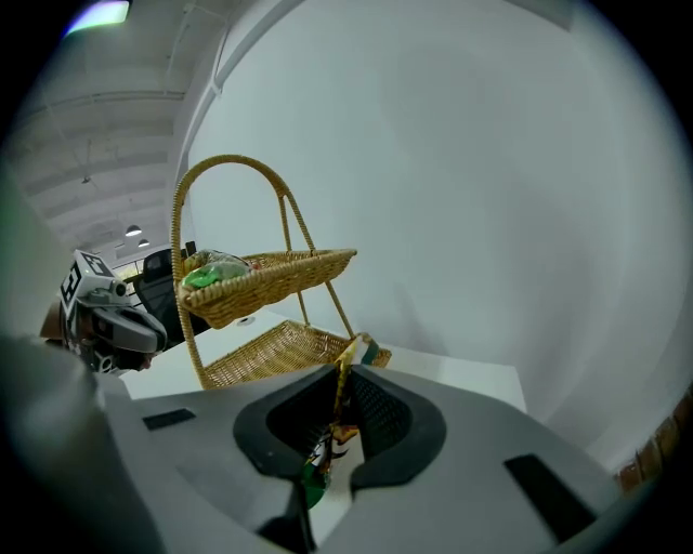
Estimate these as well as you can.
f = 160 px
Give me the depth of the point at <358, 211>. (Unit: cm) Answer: roughly 33.2 cm
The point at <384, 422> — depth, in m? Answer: roughly 0.064 m
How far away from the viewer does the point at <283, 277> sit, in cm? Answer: roughly 10.9 cm
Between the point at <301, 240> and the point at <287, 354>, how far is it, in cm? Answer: roughly 30.1 cm
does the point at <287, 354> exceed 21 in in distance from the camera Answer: no
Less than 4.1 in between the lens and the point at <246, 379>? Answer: no
